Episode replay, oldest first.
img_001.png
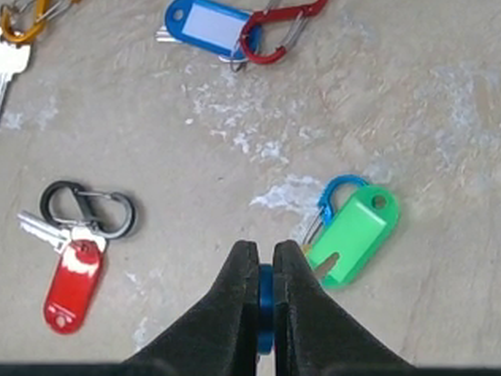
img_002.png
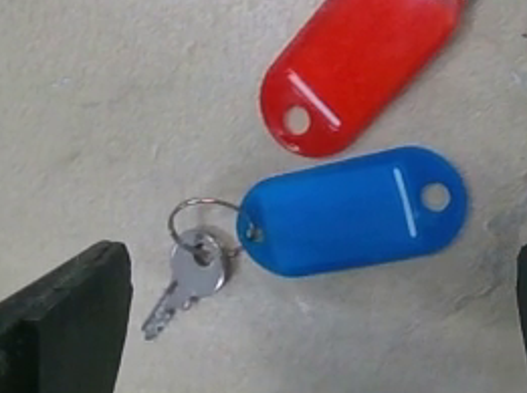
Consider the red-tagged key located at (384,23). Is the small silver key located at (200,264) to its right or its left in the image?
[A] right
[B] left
B

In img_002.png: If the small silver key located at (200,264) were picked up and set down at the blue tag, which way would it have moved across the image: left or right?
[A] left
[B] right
B

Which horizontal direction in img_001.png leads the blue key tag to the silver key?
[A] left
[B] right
A

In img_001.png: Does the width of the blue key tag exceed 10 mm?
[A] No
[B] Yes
B

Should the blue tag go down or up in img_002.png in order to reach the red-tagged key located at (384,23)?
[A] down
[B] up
B

